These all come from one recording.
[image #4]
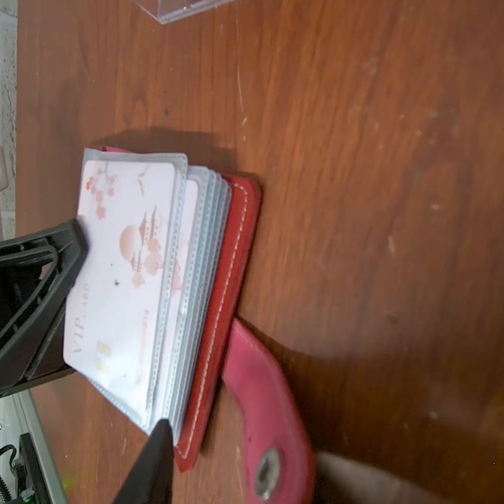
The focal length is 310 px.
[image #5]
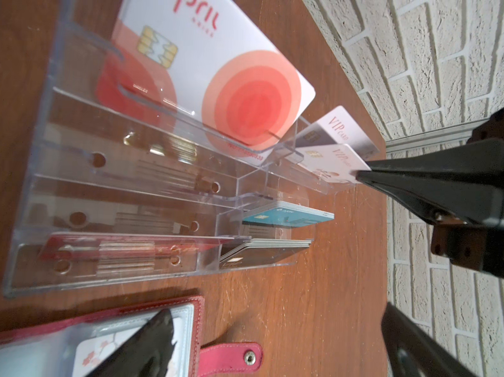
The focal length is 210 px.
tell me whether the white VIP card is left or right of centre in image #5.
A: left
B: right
B
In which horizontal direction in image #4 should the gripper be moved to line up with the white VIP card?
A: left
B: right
A
